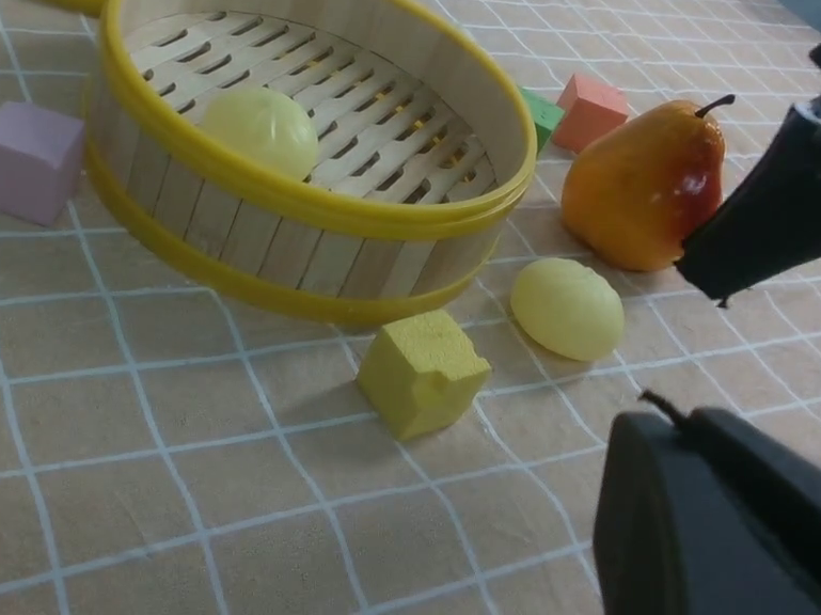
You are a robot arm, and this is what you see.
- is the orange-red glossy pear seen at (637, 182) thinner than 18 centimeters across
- yep
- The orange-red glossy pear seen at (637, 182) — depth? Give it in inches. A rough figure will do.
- 20 inches
